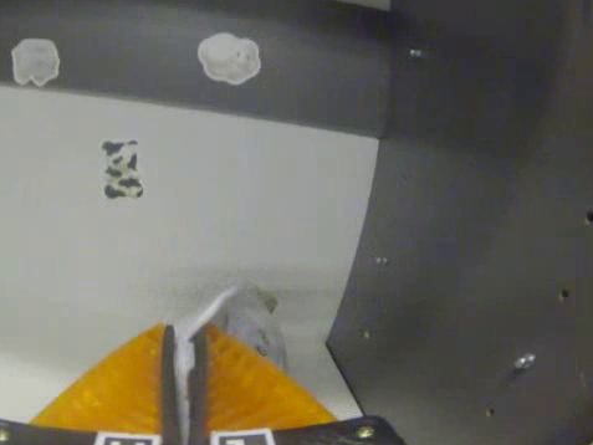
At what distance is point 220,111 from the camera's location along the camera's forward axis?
29.9cm

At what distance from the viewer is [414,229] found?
0.261m

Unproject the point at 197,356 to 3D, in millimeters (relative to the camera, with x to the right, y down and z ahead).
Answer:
(-29, 50, 122)

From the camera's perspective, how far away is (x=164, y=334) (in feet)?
0.441

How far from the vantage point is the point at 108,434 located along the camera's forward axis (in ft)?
0.229

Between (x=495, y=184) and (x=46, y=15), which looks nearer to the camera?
(x=495, y=184)

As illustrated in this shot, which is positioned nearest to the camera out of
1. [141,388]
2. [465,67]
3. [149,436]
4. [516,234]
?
[149,436]

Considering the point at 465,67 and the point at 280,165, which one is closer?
the point at 465,67

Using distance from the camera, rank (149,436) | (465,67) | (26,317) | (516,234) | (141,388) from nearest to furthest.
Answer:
(149,436) → (141,388) → (516,234) → (465,67) → (26,317)

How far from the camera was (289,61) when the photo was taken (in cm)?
29.8

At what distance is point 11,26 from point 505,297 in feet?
1.335

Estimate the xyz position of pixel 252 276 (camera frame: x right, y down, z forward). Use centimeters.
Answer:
(-3.7, 5.4, 35.0)

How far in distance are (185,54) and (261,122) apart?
0.088 m

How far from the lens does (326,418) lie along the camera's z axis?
96mm

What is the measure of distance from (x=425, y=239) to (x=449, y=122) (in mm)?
81

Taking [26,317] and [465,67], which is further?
[26,317]

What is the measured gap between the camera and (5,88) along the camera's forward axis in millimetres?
250

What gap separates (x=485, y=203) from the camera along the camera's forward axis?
189mm

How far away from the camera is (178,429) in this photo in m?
0.084

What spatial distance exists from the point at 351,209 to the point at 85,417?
0.295 m

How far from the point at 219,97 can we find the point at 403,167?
155mm

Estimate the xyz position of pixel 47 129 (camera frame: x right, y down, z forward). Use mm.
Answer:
(-201, -83, 271)

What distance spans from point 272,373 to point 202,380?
0.073 feet
